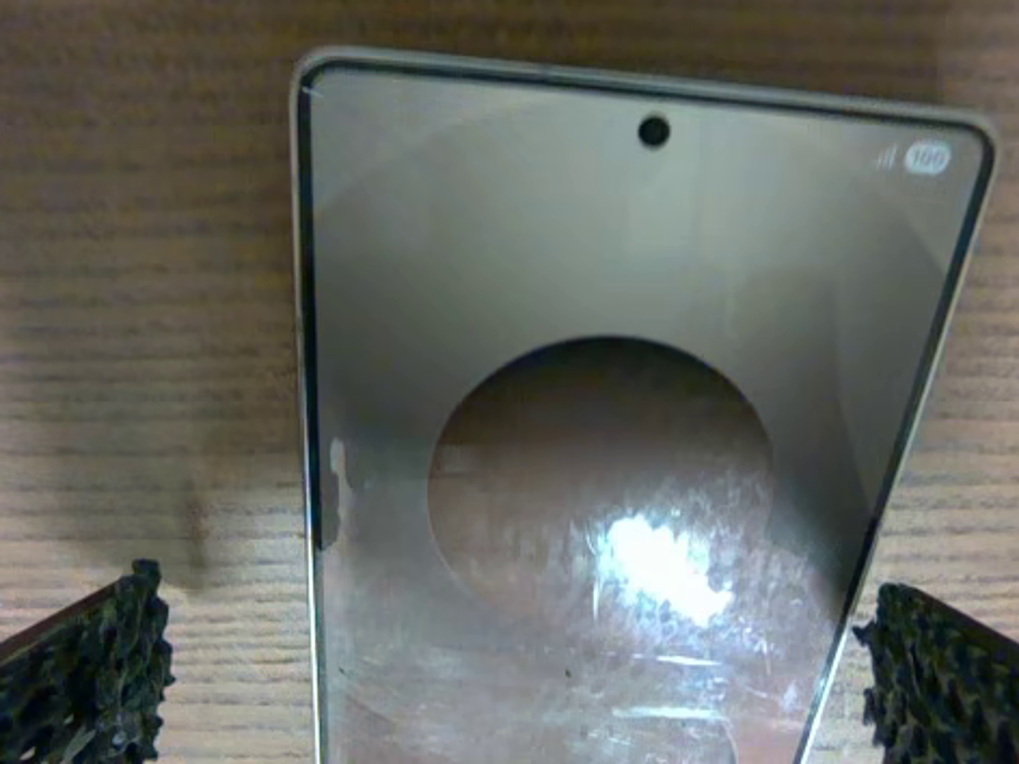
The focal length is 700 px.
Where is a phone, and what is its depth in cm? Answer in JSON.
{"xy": [629, 264], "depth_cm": 8.1}
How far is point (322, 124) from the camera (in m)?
0.074
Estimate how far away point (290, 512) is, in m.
0.100
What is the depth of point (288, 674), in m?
0.111
